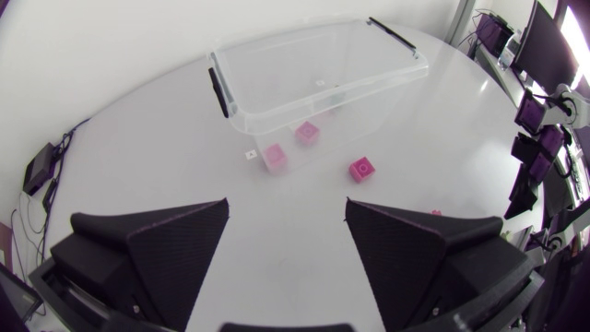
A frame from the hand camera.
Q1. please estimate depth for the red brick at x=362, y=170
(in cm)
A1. about 33.0 centimeters

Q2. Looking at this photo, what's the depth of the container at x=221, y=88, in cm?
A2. about 21.4 centimeters

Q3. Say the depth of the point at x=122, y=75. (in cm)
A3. about 43.7 centimeters

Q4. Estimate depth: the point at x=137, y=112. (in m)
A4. about 0.440 meters

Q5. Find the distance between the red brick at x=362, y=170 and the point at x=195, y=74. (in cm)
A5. about 47.2 centimeters

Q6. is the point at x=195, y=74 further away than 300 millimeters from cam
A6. yes

